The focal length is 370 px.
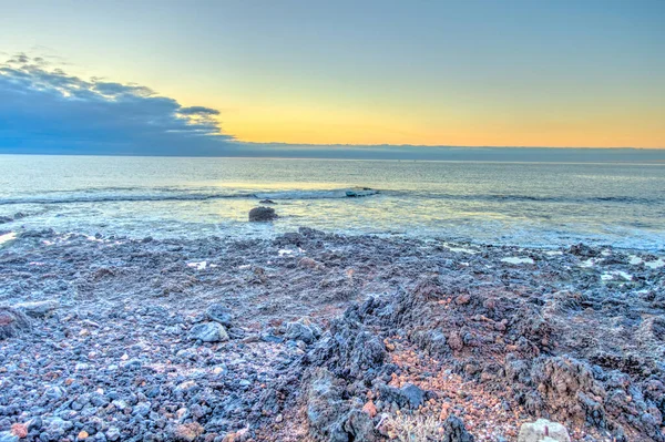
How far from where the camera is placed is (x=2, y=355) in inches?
171

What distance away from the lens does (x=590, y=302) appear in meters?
6.66

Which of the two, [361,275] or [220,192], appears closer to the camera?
[361,275]

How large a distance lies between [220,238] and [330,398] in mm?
10629

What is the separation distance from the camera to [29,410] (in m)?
3.35

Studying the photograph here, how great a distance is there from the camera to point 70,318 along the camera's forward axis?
220 inches

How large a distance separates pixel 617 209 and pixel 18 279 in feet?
97.8

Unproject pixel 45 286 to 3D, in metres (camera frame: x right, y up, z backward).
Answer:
(-5.84, -1.33, -7.51)

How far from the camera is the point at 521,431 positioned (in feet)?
9.23

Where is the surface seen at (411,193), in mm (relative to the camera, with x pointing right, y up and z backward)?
(7571, 2647, -35188)

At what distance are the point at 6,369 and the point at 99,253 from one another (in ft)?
23.3

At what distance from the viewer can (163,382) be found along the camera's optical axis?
395 centimetres

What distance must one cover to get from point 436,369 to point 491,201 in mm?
28144

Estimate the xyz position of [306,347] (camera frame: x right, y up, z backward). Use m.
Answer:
(-0.35, -1.69, -4.93)

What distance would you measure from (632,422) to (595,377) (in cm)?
60

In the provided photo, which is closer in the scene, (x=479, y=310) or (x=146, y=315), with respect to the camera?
(x=479, y=310)

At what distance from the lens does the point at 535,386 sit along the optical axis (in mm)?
3303

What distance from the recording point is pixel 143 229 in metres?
15.0

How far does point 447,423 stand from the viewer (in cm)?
284

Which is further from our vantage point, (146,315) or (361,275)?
(361,275)

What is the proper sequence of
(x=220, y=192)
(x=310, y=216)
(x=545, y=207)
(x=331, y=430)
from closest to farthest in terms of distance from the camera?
1. (x=331, y=430)
2. (x=310, y=216)
3. (x=545, y=207)
4. (x=220, y=192)

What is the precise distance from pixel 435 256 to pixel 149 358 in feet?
26.9

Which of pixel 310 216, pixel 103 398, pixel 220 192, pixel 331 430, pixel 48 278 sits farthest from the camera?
pixel 220 192
